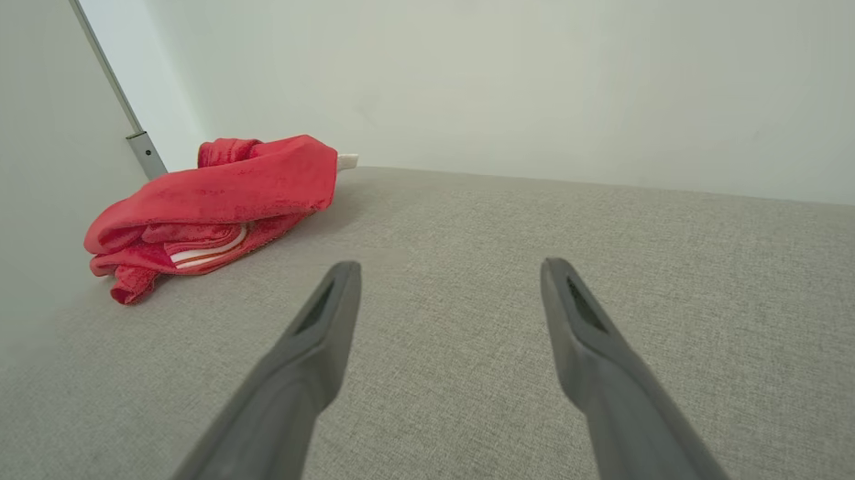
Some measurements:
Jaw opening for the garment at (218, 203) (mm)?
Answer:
81 mm
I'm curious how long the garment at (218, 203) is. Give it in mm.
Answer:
241 mm
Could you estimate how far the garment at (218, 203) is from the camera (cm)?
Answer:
36.4 cm
